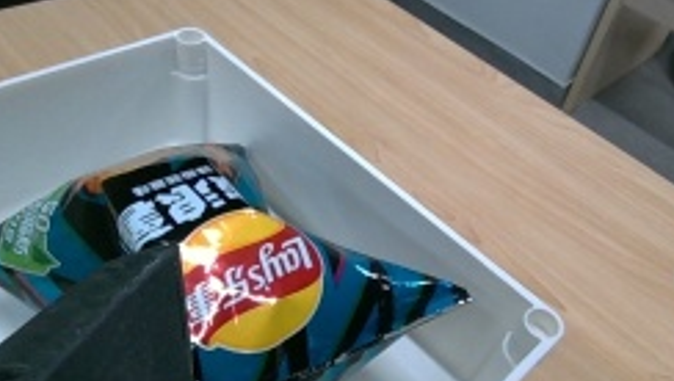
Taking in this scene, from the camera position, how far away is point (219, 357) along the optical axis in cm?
21.7

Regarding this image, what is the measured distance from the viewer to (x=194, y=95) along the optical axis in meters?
0.412

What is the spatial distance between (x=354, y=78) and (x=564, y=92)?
3.942ft

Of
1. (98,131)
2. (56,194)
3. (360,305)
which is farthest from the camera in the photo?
(98,131)

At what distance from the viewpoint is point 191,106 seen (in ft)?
1.368

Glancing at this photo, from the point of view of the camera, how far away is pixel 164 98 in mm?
408

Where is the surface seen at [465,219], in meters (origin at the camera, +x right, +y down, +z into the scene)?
(0.091, 0.021, 0.417)

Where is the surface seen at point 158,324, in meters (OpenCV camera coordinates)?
(-0.025, 0.019, 0.087)

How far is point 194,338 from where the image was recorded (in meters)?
0.215

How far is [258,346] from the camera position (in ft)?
0.736

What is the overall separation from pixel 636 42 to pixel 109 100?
5.356 feet

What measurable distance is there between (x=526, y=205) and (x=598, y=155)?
0.101 m

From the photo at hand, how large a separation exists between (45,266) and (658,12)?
1.420 metres

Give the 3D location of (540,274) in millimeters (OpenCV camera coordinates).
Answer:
(136, 56, 387)

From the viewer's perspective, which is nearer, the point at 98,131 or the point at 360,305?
the point at 360,305

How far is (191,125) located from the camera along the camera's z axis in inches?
16.81

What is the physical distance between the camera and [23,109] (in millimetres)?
349

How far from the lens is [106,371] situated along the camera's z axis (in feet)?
0.239

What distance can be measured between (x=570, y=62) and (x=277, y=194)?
1326 mm

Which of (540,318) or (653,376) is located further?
(653,376)

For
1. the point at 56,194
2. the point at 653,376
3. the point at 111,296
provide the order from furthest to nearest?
the point at 653,376 → the point at 56,194 → the point at 111,296

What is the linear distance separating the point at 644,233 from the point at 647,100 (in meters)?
1.448

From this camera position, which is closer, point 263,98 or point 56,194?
point 56,194
